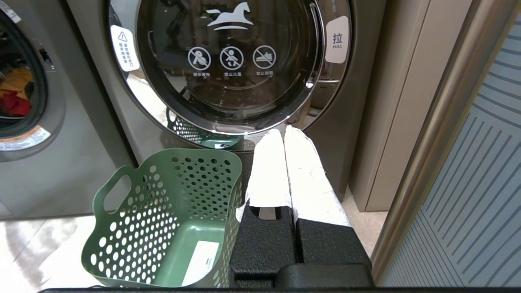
<question>If this image were projected onto a thin screen and watched from behind the screen, would the white label at (122, 35) appear to the left or right of the paper label at (337, 27)?</question>
<answer>Right</answer>
<question>Numbering the items starting from the image's left edge, which gets number 1, the paper label at (337, 27) or the white label at (122, 35)?</question>
<answer>The white label</answer>
<question>In a right-to-left scan of the image, is the laundry basket at (160, 243) met before or after the midpoint?</question>
<answer>After</answer>
